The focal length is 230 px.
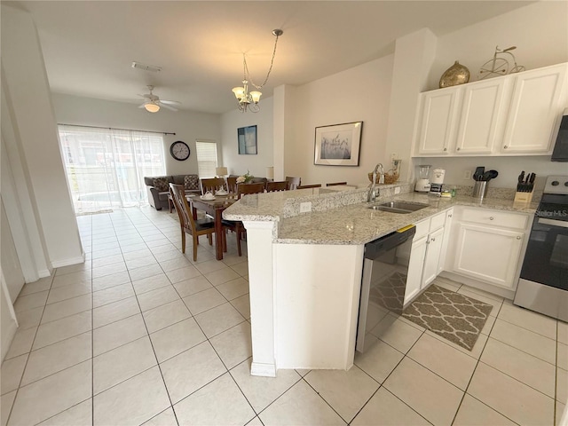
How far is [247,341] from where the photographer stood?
165cm

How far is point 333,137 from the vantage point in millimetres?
3961

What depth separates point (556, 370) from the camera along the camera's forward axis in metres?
1.41

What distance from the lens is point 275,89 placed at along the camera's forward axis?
4.53 meters

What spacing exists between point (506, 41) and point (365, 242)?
2.78 metres

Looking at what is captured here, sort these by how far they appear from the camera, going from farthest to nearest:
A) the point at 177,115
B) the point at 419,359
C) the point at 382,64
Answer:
the point at 177,115
the point at 382,64
the point at 419,359

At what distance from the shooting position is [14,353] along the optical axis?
60.1 inches

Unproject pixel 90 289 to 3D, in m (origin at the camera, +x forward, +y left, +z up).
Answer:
(2.29, 1.96, -0.78)

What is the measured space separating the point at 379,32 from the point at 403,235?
2473 mm

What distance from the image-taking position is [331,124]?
397cm

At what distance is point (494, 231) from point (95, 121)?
25.2ft

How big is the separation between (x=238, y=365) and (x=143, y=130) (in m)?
6.64

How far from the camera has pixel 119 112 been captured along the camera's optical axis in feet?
18.8

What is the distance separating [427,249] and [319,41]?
267cm

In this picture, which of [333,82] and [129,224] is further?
[129,224]

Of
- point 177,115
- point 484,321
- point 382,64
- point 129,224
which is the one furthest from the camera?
point 177,115

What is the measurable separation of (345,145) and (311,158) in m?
0.83

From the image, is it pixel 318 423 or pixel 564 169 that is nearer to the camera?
pixel 318 423

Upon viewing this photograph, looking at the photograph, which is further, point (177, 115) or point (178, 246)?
point (177, 115)

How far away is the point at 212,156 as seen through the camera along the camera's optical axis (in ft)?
24.7

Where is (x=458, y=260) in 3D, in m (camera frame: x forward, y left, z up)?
(2.31, -1.78, -0.48)

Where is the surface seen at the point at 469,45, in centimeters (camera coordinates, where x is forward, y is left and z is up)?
(246, -202, 182)

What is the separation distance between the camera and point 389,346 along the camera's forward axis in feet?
5.25
